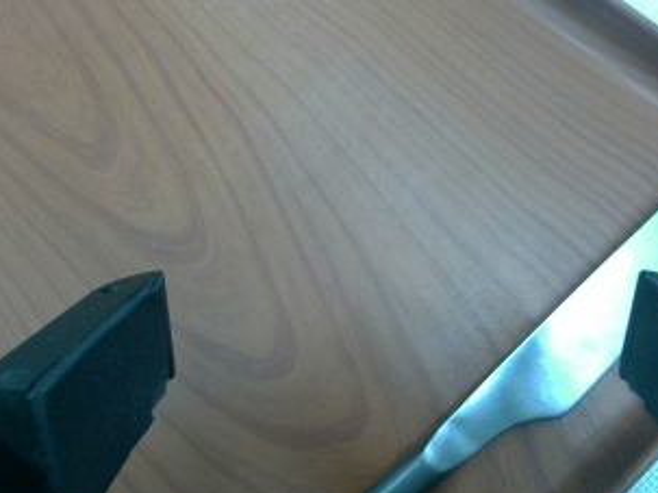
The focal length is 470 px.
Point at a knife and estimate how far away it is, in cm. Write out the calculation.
Position in the image: (554, 365)
Edges: (547, 317), (602, 373)
Span in pixels = sqrt((602 - 547)**2 + (373 - 317)**2) = 78 px
Actual span ~ 2.0 cm
Distance from the camera = focal length * actual span / span in pixels = 470 * 2.0 / 78 = 12.1 cm
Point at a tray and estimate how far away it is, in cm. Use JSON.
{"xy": [376, 168], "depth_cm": 14.8}
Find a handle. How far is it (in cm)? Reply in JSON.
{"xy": [413, 476], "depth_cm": 12.4}
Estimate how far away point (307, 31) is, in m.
0.161
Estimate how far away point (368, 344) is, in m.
0.137
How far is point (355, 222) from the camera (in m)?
0.145
